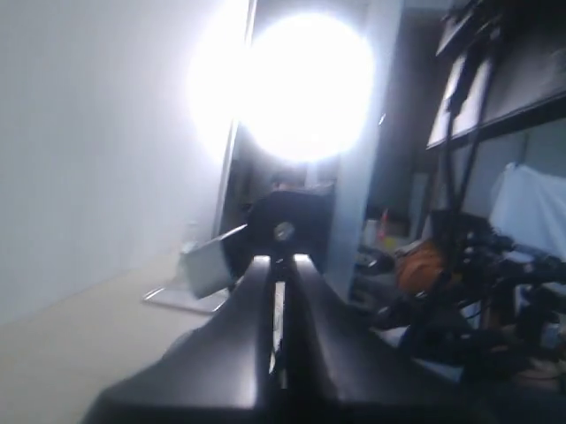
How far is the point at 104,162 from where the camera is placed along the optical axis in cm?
107.0

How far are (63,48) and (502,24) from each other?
80.7cm

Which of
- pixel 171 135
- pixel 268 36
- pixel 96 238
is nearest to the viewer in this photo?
pixel 96 238

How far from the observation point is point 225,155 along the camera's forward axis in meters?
1.794

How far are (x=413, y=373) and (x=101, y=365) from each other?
0.919m

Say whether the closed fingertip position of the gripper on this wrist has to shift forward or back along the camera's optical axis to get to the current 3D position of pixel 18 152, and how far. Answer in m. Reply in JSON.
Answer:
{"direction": "forward", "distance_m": 0.714}

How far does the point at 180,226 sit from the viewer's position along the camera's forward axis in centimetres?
153.9

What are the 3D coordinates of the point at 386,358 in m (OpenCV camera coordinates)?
(0.017, 0.026, 0.069)

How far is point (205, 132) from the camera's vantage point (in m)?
1.510

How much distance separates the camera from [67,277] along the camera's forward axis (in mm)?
1054

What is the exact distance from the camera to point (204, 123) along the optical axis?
148.7 centimetres

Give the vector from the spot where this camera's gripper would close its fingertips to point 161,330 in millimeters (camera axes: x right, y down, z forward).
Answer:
(-280, 290, 897)

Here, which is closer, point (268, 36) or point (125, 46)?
point (125, 46)

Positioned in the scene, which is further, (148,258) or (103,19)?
(148,258)

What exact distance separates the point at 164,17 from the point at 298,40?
83.7cm

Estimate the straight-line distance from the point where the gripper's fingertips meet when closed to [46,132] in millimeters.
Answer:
907

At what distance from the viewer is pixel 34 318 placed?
100.5 centimetres

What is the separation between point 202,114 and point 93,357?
837mm

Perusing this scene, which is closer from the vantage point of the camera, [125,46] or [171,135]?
[125,46]

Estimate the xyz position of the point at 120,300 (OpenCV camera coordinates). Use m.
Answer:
(-0.424, 0.287, 1.158)

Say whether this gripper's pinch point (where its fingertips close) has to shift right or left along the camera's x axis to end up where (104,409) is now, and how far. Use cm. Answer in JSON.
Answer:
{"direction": "left", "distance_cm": 2.3}

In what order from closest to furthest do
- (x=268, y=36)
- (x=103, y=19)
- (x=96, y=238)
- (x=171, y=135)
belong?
(x=103, y=19), (x=96, y=238), (x=171, y=135), (x=268, y=36)

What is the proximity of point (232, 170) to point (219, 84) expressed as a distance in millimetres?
443

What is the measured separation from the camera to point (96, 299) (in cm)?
114.5

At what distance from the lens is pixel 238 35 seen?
62.27 inches

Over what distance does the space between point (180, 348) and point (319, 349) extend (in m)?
0.022

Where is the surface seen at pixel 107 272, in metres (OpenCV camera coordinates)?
(-0.474, 0.219, 1.195)
